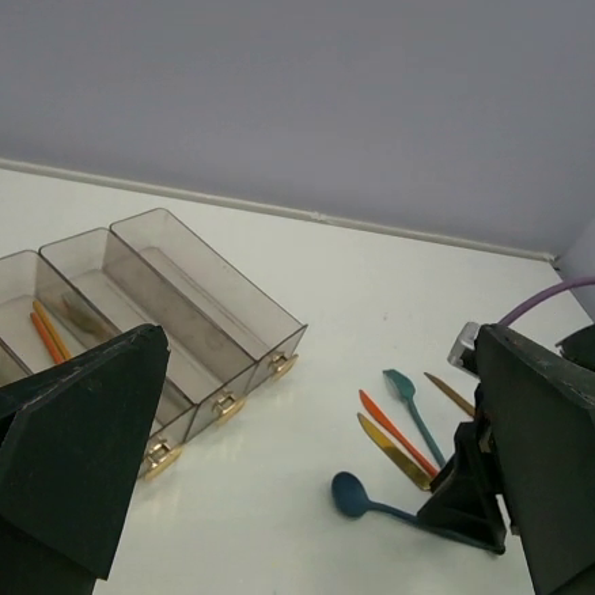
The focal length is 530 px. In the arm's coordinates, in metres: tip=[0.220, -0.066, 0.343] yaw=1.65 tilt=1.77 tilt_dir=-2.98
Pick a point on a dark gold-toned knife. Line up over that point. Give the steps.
Dark gold-toned knife: pixel (410, 469)
Where the gripper would land: below the picture
Error right in the picture ≈ 0.221 m
Error up in the picture ≈ 0.199 m
Picture right, in the arm's axes = (cos(yaw), sin(yaw)) = (cos(1.65), sin(1.65)) = (-0.079, 0.997)
Picture up, in the arm's axes = (-sin(yaw), cos(yaw)) = (-0.997, -0.079)
Move = error right × picture right + error up × picture up = 0.221 × (-0.079, 0.997) + 0.199 × (-0.997, -0.079) = (-0.216, 0.205) m
Target = tip + move = (0.220, -0.066) + (-0.216, 0.205) = (0.004, 0.139) m
Distance to move = √((-0.216)² + 0.205²) = 0.298 m
Already lined up (within 0.02 m)? 0.298 ≥ 0.02, so no
